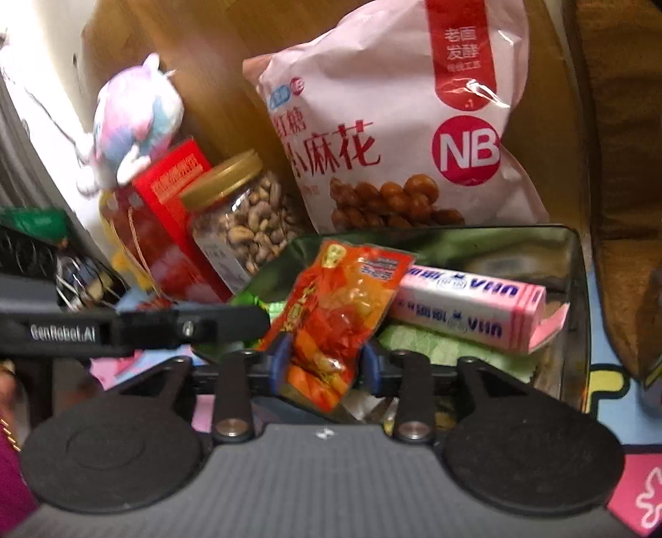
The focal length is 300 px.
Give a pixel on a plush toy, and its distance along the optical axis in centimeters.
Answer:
[133,120], 28.5 centimeters

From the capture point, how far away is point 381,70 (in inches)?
6.76

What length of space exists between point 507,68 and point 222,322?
215 mm

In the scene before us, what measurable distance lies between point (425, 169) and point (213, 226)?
0.20 metres

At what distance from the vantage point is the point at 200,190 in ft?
0.85

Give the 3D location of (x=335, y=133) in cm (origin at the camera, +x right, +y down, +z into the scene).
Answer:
(0.9, -9.2, 20.2)

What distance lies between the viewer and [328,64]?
0.18 m

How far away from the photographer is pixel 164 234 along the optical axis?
1.059ft

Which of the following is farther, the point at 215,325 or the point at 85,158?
the point at 85,158

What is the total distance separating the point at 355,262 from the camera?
0.16 m

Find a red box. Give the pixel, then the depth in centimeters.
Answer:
(174, 215), 31.9 centimeters

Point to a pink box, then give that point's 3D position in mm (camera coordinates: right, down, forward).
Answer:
[468,308], at (66, 20, 127)

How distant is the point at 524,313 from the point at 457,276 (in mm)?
42

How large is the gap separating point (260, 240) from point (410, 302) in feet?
0.56

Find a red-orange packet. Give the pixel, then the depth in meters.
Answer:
(339,306), 0.142 meters

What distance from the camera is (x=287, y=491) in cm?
4.0

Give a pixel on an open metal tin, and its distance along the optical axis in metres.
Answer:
(575, 265), 0.109 metres

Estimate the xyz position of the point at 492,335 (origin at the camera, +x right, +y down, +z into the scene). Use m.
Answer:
(0.076, 0.031, 0.119)

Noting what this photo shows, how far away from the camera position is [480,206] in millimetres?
166

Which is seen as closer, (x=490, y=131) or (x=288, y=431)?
(x=288, y=431)

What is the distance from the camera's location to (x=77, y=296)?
2.188 feet

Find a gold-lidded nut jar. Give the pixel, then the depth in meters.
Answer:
[240,219], 0.270 meters

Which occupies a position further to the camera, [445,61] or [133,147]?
[133,147]
